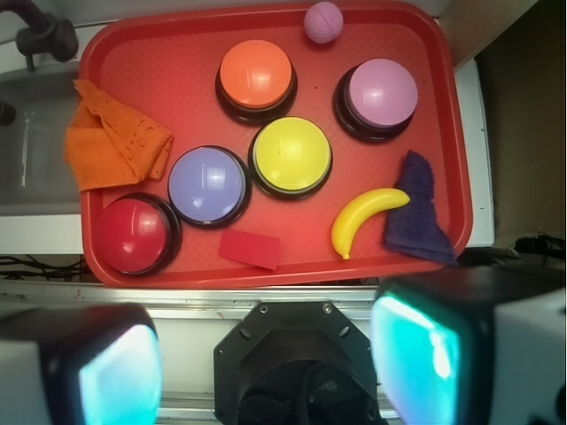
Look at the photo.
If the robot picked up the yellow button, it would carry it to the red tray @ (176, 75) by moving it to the left in the frame.
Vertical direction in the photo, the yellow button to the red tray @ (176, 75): up.
